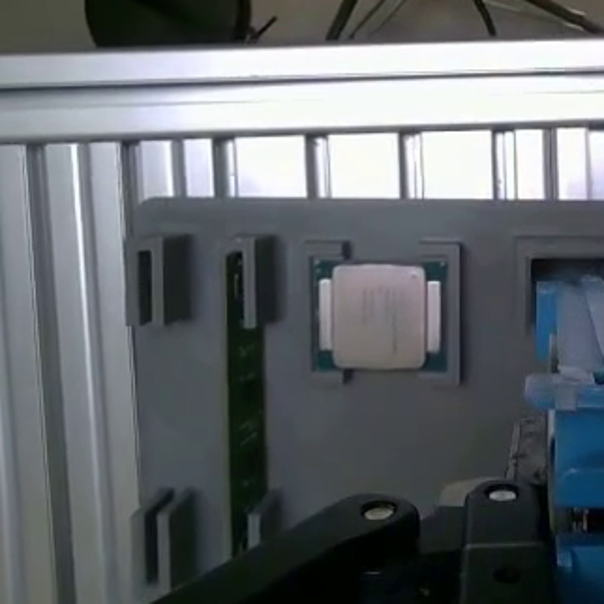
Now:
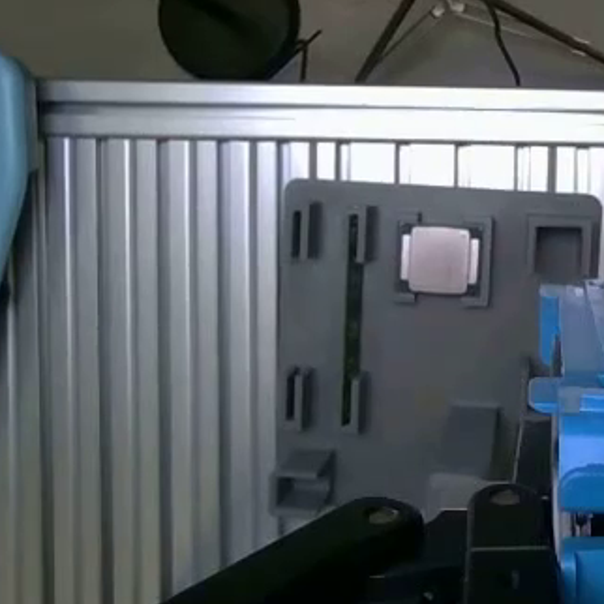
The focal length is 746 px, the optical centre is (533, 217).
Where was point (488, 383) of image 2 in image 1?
hidden
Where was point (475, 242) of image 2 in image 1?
[434, 287]
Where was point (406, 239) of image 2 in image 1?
[325, 286]
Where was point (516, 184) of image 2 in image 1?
[497, 191]
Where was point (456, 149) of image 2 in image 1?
[401, 139]
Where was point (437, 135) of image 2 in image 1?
[363, 120]
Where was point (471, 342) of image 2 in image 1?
[438, 438]
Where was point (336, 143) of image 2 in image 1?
[215, 139]
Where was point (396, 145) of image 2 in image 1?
[307, 138]
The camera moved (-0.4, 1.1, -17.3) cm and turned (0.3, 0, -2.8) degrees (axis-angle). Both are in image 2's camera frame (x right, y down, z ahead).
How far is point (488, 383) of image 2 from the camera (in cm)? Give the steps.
Same point in image 1: hidden, so can't triangulate
Depth by eye ≈ 48.6 cm
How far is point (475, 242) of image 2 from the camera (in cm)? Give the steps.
Same point in image 1: (434, 287)
Lens distortion: small
Without the rotation = (434, 287) rotated by (-0.3, 0, 2.8) degrees = (431, 286)
Parallax in x = 431 - 475 = -44 px
Pixels from centre = 431 - 533 = -102 px
Depth = (focal length × move right - pixels from centre × move ahead) / parallax = (746 × (-0.4) - (-102) × (-17.3)) / (-44) = (-298.4 - 1764.6) / (-44) = -2063 / (-44) = 46.9 cm
